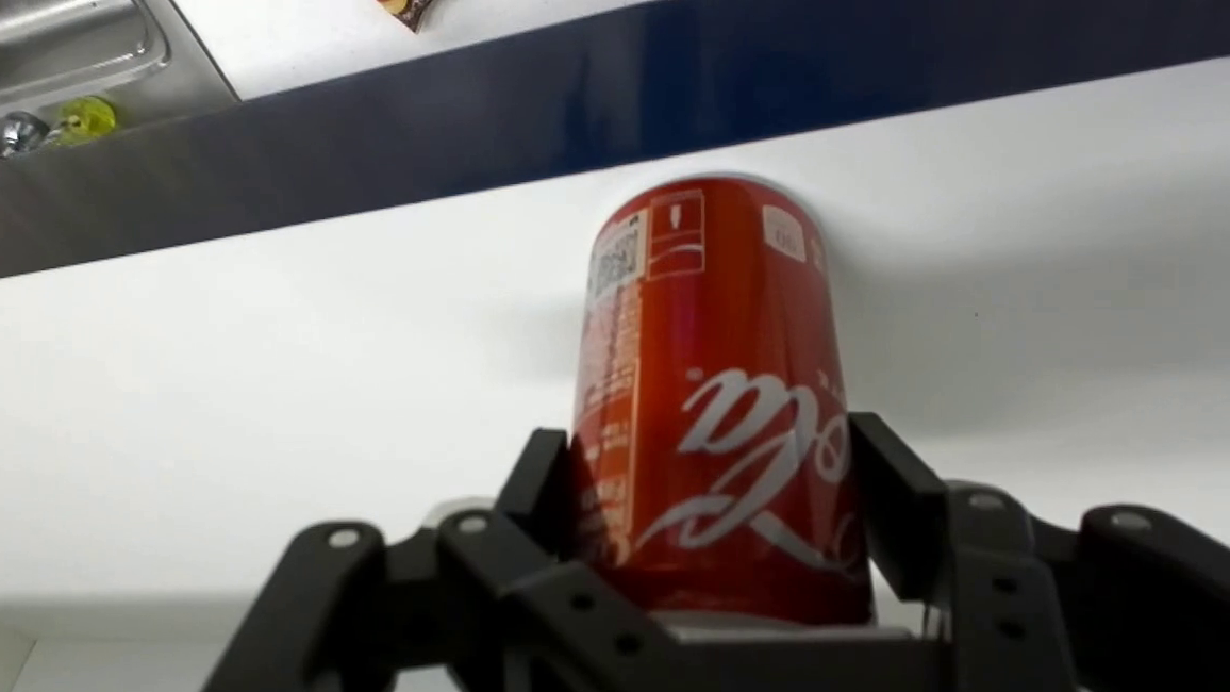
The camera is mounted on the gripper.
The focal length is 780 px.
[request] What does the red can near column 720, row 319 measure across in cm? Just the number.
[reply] 5.2
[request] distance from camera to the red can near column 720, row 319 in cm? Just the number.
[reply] 14.5
